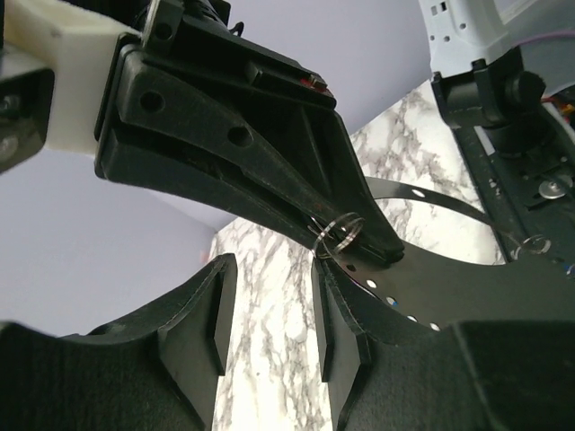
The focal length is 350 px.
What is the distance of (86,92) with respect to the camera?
13.5 centimetres

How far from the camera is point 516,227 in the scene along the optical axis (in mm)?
406

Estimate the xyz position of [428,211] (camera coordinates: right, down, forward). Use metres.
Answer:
(0.198, -0.012, 0.505)

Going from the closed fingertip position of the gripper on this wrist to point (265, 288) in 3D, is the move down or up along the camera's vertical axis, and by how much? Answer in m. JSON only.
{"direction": "down", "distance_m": 0.120}

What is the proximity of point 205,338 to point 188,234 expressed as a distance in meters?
0.94

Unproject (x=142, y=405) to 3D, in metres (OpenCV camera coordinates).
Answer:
(-0.027, 0.034, 0.064)

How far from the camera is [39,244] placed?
2.370 ft

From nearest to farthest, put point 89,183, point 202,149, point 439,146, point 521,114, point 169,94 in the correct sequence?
point 169,94
point 202,149
point 521,114
point 439,146
point 89,183

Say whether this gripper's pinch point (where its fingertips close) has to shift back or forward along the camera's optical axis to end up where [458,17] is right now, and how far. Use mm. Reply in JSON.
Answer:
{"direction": "forward", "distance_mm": 184}

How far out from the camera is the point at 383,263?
148 mm

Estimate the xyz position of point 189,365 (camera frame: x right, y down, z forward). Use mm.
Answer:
(-26, 37, 90)

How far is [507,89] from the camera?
0.35m

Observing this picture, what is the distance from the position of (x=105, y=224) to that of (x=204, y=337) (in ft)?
2.80

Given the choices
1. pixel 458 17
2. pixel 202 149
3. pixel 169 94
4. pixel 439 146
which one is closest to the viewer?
pixel 169 94

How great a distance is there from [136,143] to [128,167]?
1.1 cm

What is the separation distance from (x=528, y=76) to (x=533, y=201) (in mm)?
135

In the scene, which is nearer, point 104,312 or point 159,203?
point 104,312

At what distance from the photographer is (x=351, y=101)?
2.432 feet

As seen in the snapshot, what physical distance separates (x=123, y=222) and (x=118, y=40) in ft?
2.75

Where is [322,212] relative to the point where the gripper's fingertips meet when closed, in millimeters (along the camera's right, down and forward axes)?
(20, -22, -6)

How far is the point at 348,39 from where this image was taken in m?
0.65

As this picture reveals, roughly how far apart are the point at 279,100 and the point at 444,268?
107mm

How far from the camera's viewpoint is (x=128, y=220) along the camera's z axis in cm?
89.3

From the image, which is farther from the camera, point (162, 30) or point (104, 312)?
point (104, 312)

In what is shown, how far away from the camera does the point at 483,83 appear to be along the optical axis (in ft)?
1.14

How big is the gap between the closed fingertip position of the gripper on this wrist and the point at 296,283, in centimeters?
50.4

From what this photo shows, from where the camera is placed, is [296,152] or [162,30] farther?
[296,152]
